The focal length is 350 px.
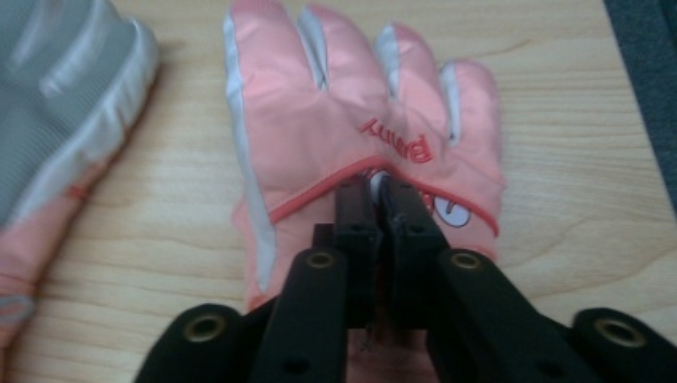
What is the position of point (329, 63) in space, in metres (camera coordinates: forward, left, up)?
(0.128, 0.003, 0.048)

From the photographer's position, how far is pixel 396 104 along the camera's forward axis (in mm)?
129

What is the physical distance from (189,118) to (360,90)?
92mm

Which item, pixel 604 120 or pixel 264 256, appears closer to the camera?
pixel 264 256

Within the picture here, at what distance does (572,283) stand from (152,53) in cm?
20.6

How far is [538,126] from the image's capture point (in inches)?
6.15

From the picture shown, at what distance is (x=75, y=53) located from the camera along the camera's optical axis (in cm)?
15.7

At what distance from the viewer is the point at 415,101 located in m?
0.13

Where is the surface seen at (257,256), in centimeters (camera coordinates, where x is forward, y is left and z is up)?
(11.3, 2.6, -2.1)

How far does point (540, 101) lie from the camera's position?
162 millimetres

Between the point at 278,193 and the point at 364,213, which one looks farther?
the point at 278,193

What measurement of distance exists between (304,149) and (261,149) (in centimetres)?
1.4

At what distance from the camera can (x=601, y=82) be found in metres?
0.16

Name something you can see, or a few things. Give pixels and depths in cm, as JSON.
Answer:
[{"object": "pink glove", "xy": [320, 112], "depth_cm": 11.8}]

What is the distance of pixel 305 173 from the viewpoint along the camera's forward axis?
4.37 inches

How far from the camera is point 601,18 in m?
0.18

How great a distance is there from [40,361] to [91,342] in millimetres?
19

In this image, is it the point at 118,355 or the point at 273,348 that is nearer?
the point at 273,348
